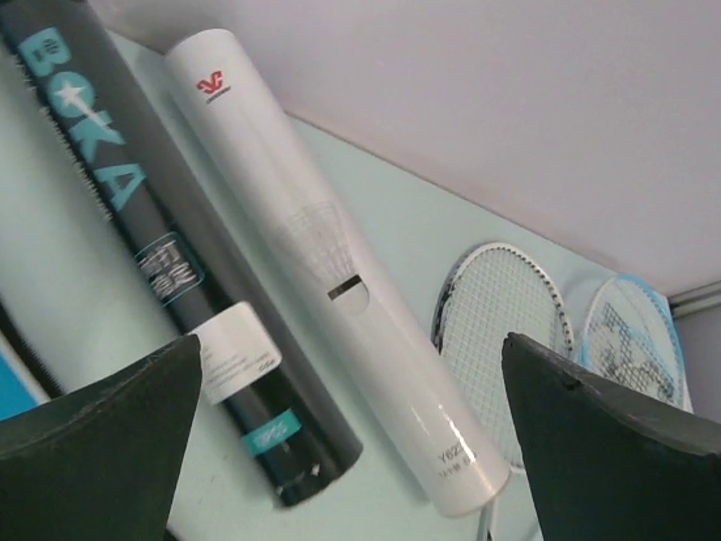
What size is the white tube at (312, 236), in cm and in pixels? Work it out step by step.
True span ~ 40.0 cm
Edges: (187, 38), (483, 504)
Span in the image = sqrt((483 - 187)**2 + (504 - 38)**2) = 552 px
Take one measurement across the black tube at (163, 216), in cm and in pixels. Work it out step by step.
True span ~ 5.5 cm
Edges: (125, 241), (202, 193)
Span in the image = sqrt((202 - 125)**2 + (241 - 193)**2) = 91 px
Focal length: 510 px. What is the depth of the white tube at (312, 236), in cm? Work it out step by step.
Distance = focal length * true span / span in the image = 510 * 40.0 / 552 = 37.0 cm
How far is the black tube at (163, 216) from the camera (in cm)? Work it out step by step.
Distance = focal length * true span / span in the image = 510 * 5.5 / 91 = 30.8 cm
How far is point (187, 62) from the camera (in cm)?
37.2
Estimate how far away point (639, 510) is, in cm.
8.0
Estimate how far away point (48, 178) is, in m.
0.325
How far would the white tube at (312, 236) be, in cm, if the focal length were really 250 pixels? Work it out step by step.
Distance = focal length * true span / span in the image = 250 * 40.0 / 552 = 18.1 cm
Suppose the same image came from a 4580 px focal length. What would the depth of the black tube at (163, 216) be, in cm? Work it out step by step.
Distance = focal length * true span / span in the image = 4580 * 5.5 / 91 = 276.8 cm
